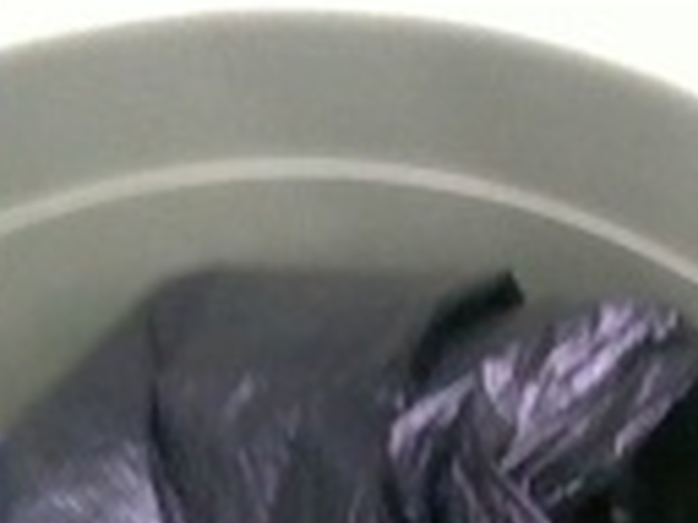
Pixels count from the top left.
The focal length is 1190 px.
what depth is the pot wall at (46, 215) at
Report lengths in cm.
Around 17.5 cm.
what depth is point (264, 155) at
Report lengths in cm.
Around 17.5 cm.
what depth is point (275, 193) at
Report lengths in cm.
Around 17.9 cm.
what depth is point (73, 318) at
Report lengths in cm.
Around 18.4 cm.
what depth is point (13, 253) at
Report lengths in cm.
Around 17.5 cm.
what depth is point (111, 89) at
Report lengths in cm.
Around 16.4 cm.
